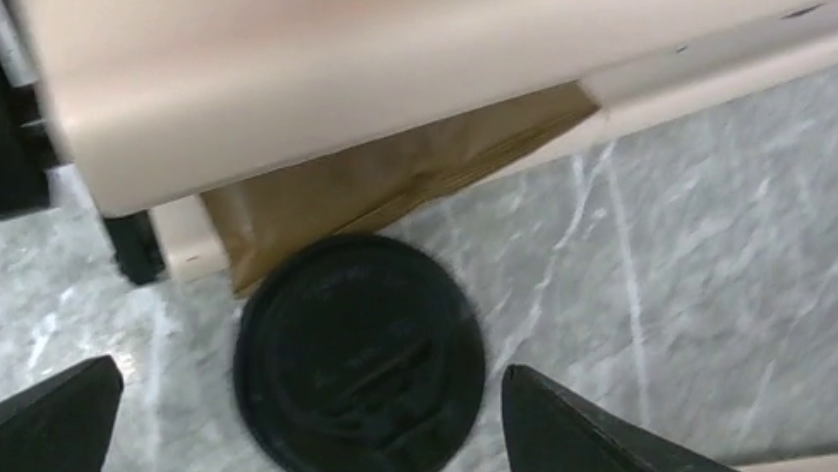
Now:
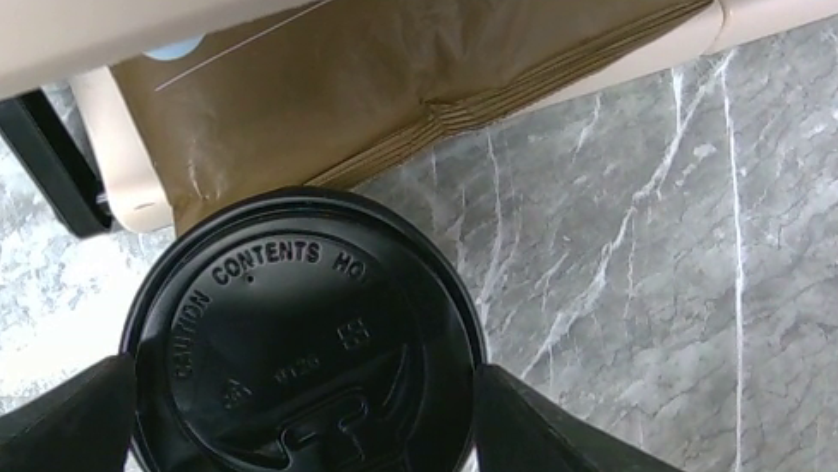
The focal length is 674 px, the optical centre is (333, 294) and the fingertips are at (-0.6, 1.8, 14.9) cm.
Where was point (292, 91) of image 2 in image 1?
[322, 168]
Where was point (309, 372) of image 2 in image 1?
[371, 358]
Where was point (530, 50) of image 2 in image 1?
[481, 140]
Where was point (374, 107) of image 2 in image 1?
[379, 180]
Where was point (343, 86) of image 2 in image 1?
[355, 166]
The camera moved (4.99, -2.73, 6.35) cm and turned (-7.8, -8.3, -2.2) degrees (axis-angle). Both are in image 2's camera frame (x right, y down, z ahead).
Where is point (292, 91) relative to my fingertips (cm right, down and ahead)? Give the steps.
Same point in image 1: (322, 168)
Lens distortion: small
Without the rotation = (322, 168) rotated by (7.8, 8.3, 2.2) degrees = (429, 70)
Parallax in x = 429 - 292 = 137 px
Pixels from centre = 429 - 333 = 96 px
Depth = (focal length * move right - pixels from centre * move ahead) / parallax = (674 * 4.99 - 96 * 6.35) / 137 = (3363.26 - 609.6) / 137 = 2753.66 / 137 = 20.1 cm
Right of the camera = (x - centre x) * depth / focal length = (292 - 333) * 20.1 / 674 = -1.2 cm
Down from the camera = (y - centre y) * depth / focal length = (91 - 294) * 20.1 / 674 = -6.1 cm
From the fingertips = (right, down, depth) - fingertips = (-1.2, -6.1, 20.1) - (-0.6, 1.8, 14.9) = (-0.6, -7.9, 5.2) cm
Would the fingertips close on that exact spot? no
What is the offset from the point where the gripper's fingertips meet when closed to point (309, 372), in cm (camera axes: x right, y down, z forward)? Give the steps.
Same point in image 1: (371, 358)
Lens distortion: small
Without the rotation = (371, 358) rotated by (7.8, 8.3, 2.2) degrees = (469, 270)
Parallax in x = 469 - 309 = 160 px
Pixels from centre = 469 - 333 = 136 px
Depth = (focal length * move right - pixels from centre * move ahead) / parallax = (674 * 4.99 - 136 * 6.35) / 160 = (3363.26 - 863.6) / 160 = 2499.66 / 160 = 15.6 cm
Right of the camera = (x - centre x) * depth / focal length = (309 - 333) * 15.6 / 674 = -0.6 cm
Down from the camera = (y - centre y) * depth / focal length = (372 - 294) * 15.6 / 674 = 1.8 cm
From the fingertips = (right, down, depth) - fingertips = (-0.6, 1.8, 15.6) - (-0.6, 1.8, 14.9) = (0.0, 0.0, 0.7) cm
Would the fingertips close on that exact spot? yes
